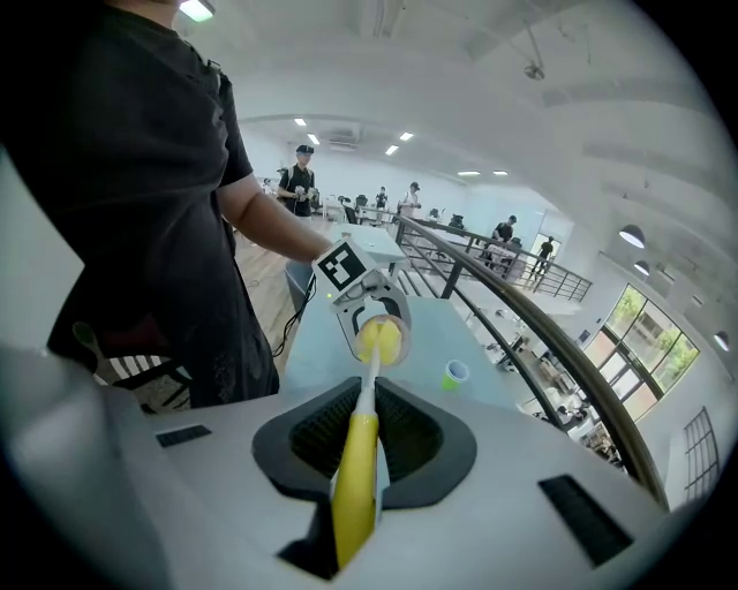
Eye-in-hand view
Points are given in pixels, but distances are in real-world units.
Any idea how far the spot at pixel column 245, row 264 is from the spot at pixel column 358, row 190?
Approx. 192.0 inches.
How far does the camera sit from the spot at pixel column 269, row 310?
Approx. 70.9 inches.
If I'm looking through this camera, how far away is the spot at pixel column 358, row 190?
Approx. 226.9 inches.
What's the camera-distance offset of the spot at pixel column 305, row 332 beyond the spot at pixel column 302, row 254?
Approx. 11.0 inches.
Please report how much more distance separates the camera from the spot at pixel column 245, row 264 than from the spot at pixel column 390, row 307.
Approx. 87.9 inches.
